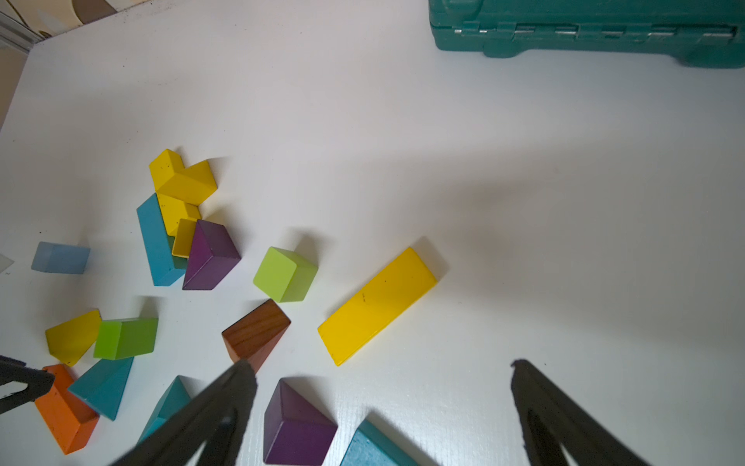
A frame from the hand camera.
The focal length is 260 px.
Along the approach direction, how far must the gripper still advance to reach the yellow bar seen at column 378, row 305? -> Close to 7.9 centimetres.
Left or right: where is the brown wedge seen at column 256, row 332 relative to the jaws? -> I'd say left.
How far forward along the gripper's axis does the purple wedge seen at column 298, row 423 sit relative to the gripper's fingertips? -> Still 3.9 centimetres.
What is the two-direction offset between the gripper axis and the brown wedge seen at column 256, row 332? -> It's 9.6 centimetres left and 7.0 centimetres down in the gripper's frame.
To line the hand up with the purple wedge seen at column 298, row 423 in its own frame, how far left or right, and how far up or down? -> Shift 5.5 centimetres left and 9.9 centimetres down.
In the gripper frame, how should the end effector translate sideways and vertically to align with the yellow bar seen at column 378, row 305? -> The alignment correction needed for the yellow bar seen at column 378, row 305 in the gripper's own frame is 0.1 centimetres left and 3.9 centimetres down.
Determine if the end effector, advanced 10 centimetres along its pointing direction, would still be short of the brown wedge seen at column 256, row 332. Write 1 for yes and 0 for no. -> 0
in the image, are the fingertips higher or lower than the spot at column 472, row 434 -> The fingertips are higher in the image.
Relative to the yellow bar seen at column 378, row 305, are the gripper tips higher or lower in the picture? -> The gripper tips are lower in the picture.
